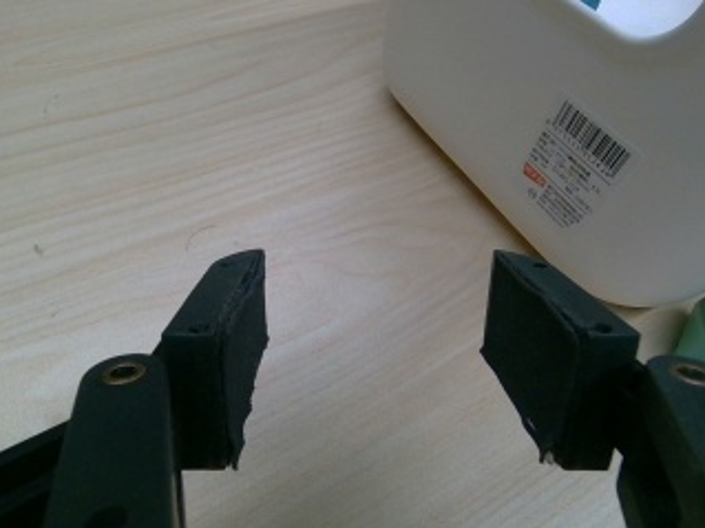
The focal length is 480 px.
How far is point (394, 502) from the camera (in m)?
0.133
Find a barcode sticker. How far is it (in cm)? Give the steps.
Location: (580, 160)
Endpoints: (538, 141), (605, 193)
Apparent span = √((605 - 538)² + (193 - 141)²) = 85 px
Real span ≈ 2.6 cm
Depth = focal length × real span / apparent span = 480 × 2.6 / 85 = 14.7 cm
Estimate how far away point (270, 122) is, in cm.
21.8
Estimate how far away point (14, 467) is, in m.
0.062
